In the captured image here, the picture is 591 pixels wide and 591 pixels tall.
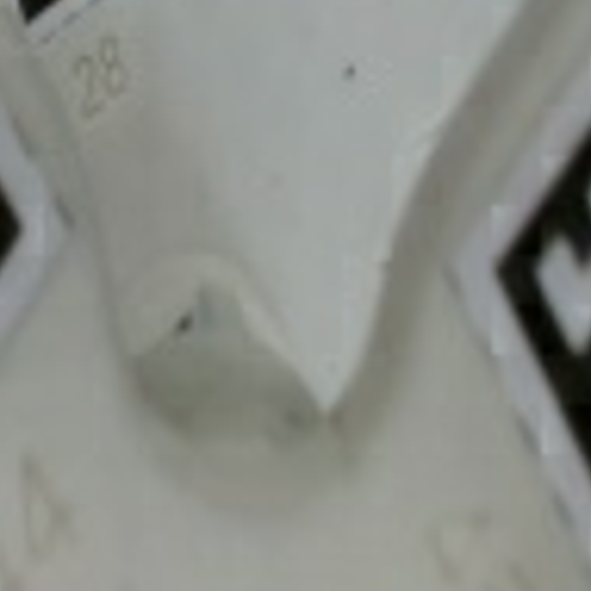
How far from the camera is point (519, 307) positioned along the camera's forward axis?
0.077 metres

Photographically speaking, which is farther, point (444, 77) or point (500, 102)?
point (444, 77)

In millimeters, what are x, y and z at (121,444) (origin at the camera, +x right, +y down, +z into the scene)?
(-13, 6, 74)

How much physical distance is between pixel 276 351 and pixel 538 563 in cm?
10.7

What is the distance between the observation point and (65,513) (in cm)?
7.4

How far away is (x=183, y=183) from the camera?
17.9 cm

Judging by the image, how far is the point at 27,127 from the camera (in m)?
0.071

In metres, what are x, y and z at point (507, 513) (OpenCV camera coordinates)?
(0.016, 0.009, 0.078)

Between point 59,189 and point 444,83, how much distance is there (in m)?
0.122

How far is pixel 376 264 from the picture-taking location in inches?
7.27

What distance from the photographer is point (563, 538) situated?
78 millimetres

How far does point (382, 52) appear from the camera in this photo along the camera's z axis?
182 mm

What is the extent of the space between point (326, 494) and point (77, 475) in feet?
0.063

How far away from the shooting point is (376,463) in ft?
0.253

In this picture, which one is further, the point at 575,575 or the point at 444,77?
the point at 444,77

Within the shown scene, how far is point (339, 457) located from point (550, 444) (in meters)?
0.016
